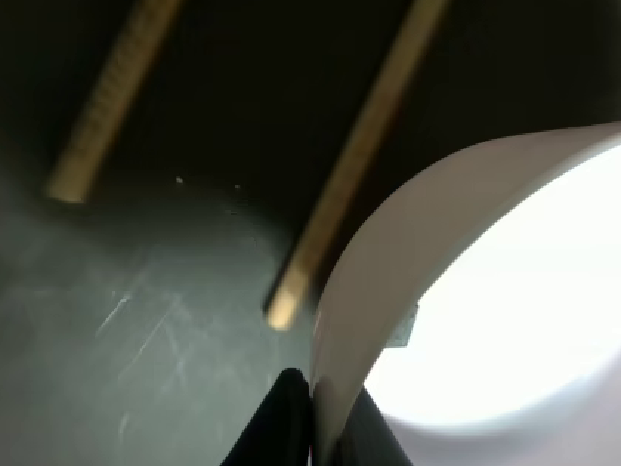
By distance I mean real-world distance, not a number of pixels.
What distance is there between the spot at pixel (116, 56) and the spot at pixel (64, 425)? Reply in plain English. I get 10.4 cm.
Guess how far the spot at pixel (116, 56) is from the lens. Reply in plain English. Depth: 11.5 cm.
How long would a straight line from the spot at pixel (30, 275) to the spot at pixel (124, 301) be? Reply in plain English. 2.5 cm or so.
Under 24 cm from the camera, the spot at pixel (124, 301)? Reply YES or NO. YES
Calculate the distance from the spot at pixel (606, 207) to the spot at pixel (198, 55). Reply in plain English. Close to 10.7 cm.
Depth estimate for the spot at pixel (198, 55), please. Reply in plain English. It's about 12.0 cm away.
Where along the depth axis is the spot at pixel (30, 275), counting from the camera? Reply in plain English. Roughly 12.5 cm.
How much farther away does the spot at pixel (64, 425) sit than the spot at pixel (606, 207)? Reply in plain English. It's 2.3 cm farther away.
